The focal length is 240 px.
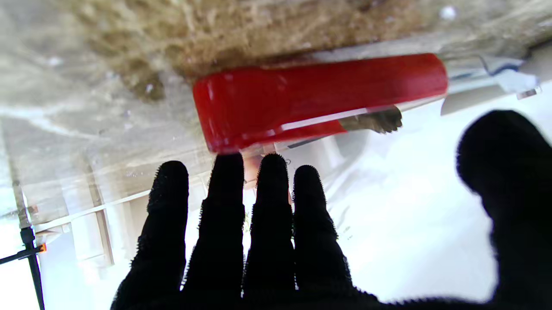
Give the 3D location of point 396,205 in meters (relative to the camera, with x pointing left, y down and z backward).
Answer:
(-0.314, 0.125, -0.576)

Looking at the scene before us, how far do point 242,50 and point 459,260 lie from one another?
0.705m

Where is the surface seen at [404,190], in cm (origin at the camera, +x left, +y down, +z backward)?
(-33.3, 9.0, -57.6)

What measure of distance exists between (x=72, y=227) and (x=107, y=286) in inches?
8.25

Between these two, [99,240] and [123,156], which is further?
[99,240]

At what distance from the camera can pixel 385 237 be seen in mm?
574

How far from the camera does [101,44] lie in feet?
0.169

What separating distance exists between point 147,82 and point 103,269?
2.582ft

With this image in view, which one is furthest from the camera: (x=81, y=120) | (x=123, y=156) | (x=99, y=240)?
(x=99, y=240)

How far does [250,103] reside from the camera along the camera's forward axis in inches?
2.98

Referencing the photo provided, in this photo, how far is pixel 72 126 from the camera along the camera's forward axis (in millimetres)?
91

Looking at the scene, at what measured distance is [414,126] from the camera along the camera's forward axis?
0.579 meters

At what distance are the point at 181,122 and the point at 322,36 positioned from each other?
86mm

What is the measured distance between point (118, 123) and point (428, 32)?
0.468 ft

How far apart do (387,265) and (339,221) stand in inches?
6.10

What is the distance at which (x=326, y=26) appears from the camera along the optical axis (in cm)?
7.3

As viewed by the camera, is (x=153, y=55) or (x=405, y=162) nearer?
(x=153, y=55)

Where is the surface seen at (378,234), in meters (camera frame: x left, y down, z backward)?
(-0.271, 0.196, -0.577)

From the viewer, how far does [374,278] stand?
0.572 meters

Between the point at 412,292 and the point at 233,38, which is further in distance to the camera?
the point at 412,292

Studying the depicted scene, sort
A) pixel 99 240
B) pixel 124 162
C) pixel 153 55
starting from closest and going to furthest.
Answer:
pixel 153 55
pixel 124 162
pixel 99 240

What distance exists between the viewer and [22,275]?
70.3 centimetres

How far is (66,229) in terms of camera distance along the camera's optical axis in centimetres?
69.5
